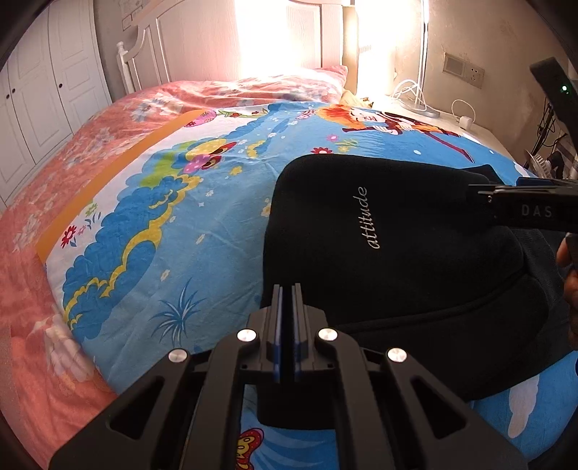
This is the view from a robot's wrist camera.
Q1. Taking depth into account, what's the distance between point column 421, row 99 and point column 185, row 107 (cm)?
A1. approx 81.2 cm

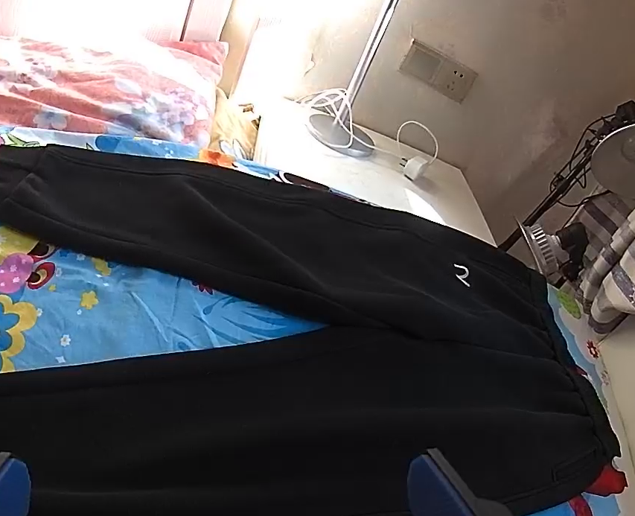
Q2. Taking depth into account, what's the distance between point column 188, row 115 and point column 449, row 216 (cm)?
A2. approx 52.8 cm

